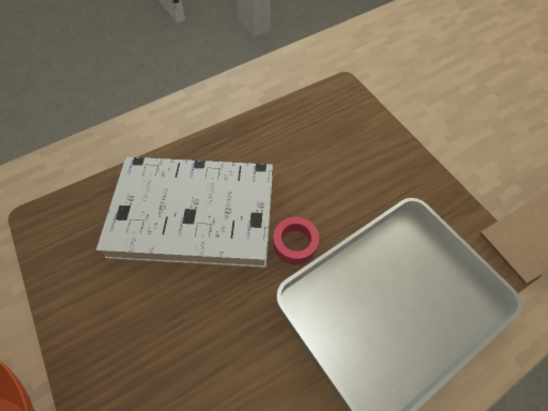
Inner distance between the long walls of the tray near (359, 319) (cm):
14.5 cm
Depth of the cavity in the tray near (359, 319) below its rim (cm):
2.1 cm
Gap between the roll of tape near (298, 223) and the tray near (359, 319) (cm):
0.8 cm
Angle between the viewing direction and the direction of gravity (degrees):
29 deg
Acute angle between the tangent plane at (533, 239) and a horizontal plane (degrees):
22 deg
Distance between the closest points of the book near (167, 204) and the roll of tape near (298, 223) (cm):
0.6 cm
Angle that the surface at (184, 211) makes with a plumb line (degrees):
90 deg
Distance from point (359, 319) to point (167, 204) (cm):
23.2 cm
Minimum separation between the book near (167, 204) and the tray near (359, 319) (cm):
2.9 cm
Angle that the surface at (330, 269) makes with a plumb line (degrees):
89 deg
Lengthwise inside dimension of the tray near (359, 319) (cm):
19.0 cm
